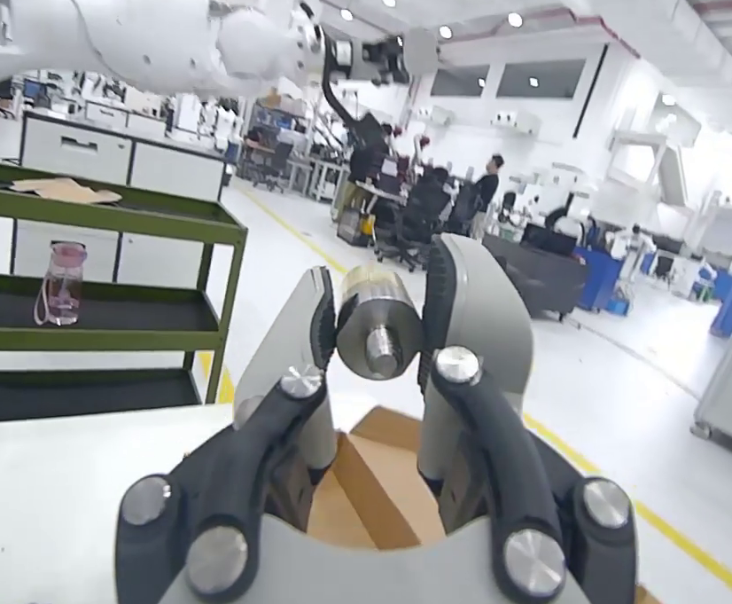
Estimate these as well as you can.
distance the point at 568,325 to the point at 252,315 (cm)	282.9
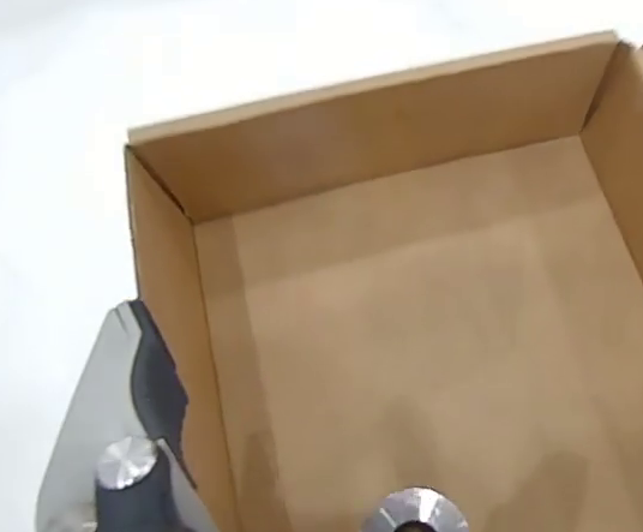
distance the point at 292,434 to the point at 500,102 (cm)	17.1
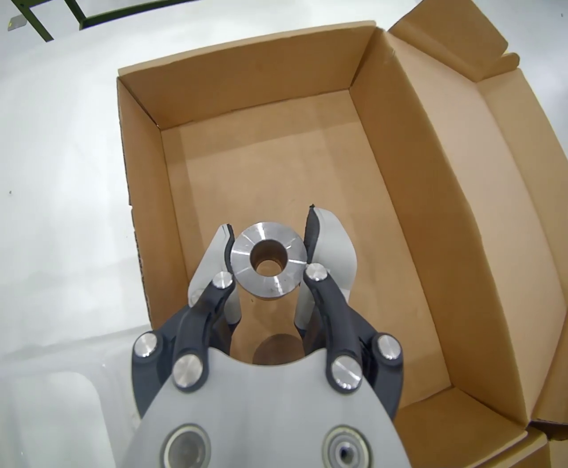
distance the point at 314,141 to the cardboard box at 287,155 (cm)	3.2
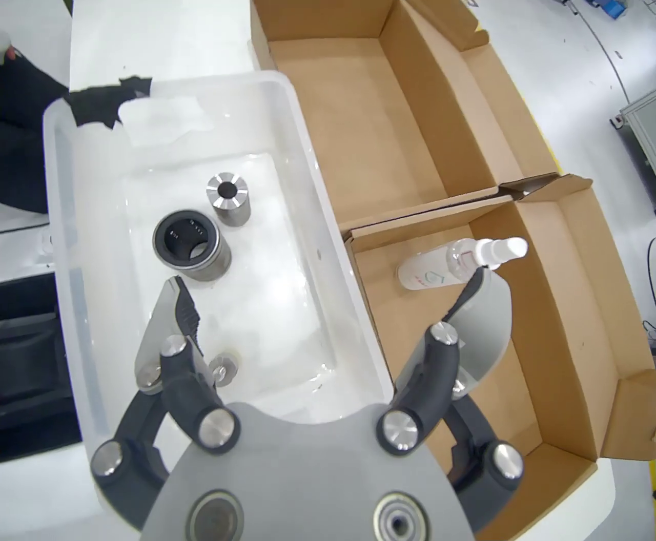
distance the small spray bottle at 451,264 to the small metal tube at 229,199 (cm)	20.8
